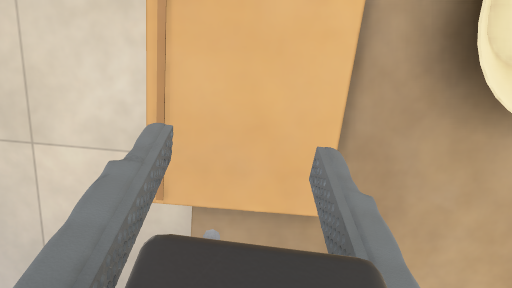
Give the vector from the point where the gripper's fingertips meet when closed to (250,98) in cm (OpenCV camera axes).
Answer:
(0.2, -3.4, 8.7)

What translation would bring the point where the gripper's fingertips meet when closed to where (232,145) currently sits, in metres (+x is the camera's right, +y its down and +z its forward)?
(-0.011, -0.003, 0.099)

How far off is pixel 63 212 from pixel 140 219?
131.8 centimetres

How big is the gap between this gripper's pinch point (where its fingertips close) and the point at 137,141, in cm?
4.6

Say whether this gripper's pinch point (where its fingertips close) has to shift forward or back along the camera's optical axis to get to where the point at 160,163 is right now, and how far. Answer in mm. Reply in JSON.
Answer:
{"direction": "back", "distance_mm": 28}

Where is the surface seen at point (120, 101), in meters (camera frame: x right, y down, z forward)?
(-0.401, -0.126, 1.143)

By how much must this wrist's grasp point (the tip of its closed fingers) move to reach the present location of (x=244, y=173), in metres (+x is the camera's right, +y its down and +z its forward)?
(-0.003, 0.017, 0.107)

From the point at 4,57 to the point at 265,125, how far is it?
112.5 centimetres

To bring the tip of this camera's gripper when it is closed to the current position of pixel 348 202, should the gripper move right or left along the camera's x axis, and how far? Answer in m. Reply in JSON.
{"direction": "right", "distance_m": 0.036}

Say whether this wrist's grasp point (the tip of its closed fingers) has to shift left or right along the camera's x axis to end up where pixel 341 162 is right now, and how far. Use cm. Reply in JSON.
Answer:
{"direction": "right", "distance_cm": 4.0}

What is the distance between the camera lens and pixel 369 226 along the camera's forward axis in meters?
0.12

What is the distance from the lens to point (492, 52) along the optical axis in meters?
0.25

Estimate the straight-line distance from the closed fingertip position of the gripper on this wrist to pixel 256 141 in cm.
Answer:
9.9

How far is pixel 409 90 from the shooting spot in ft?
0.89

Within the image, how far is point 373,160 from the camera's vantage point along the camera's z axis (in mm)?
290

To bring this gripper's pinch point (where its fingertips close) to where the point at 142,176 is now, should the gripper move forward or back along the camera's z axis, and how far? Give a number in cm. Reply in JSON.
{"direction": "back", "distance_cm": 4.7}

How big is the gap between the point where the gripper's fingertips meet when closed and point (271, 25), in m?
0.11

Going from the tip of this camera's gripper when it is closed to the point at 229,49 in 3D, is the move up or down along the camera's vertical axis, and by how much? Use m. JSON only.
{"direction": "up", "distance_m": 0.064}

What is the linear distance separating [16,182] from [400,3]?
132.6cm

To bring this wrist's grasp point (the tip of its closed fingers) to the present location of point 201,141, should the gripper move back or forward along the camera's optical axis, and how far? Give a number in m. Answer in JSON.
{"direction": "forward", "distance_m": 0.098}
